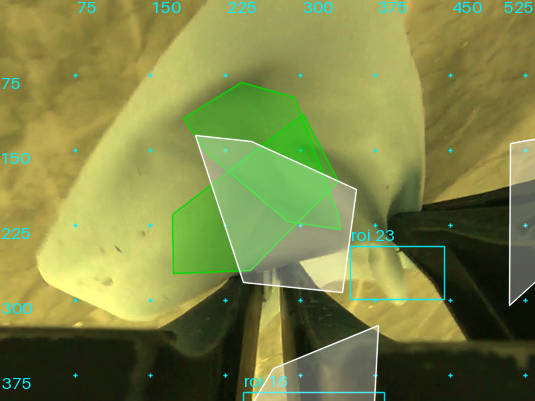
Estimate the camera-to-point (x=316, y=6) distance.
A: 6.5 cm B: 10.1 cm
B
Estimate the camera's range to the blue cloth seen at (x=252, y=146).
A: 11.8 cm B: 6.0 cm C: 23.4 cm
A
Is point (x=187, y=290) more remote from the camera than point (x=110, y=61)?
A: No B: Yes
B
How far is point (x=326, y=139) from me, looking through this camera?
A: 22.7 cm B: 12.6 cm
B
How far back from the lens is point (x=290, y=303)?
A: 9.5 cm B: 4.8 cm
A
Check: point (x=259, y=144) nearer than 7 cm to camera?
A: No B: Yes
A
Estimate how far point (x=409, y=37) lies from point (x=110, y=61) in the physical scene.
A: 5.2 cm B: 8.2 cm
B
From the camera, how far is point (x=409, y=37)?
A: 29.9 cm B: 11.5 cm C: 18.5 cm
B
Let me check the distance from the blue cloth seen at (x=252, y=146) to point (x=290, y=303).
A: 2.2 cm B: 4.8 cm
B
